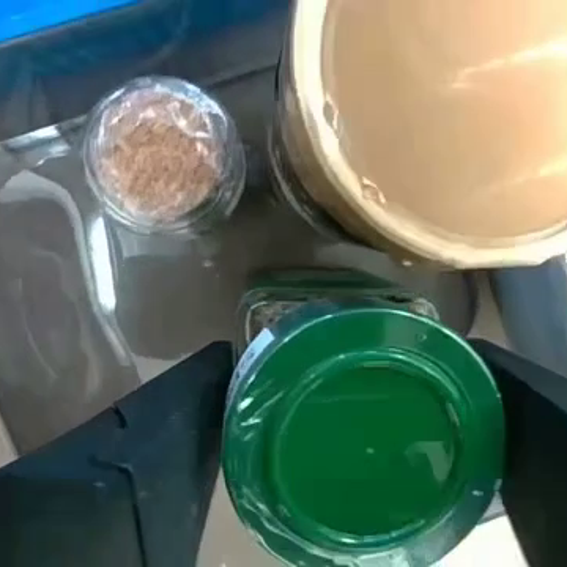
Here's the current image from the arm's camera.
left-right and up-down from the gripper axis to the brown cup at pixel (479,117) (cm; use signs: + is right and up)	(+1, +5)
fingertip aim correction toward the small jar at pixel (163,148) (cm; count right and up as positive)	(-4, +4)
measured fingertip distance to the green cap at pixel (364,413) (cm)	3
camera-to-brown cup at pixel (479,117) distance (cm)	7
